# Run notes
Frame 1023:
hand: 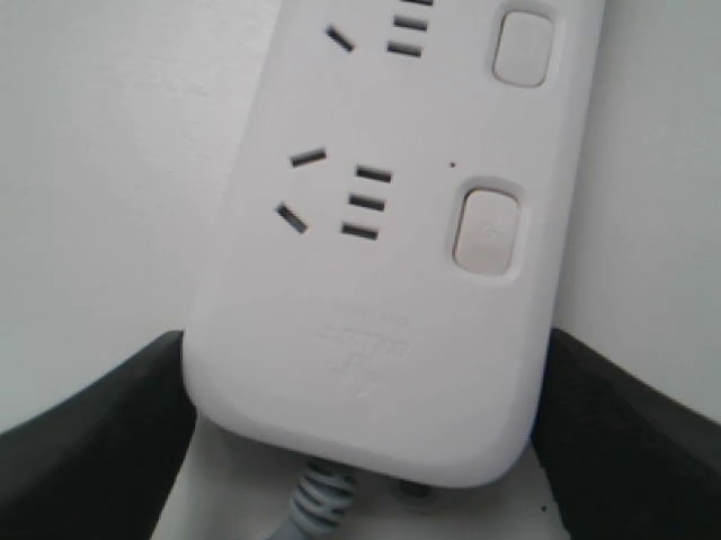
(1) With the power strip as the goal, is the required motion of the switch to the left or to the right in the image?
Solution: left
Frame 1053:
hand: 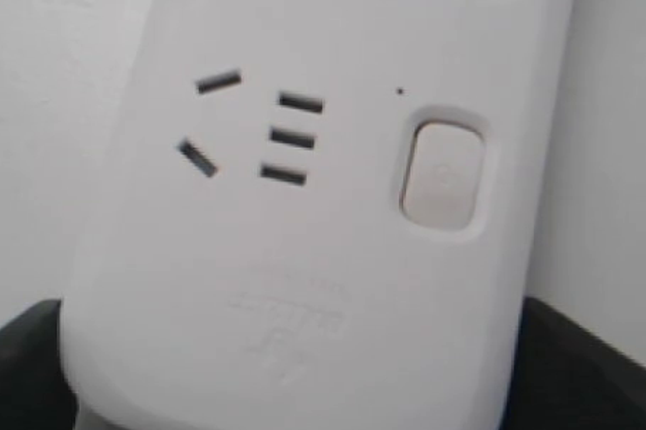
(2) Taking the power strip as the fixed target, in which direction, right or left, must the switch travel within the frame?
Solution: left
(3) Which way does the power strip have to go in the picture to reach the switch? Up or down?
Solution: up
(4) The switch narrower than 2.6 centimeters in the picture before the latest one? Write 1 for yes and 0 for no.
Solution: 1
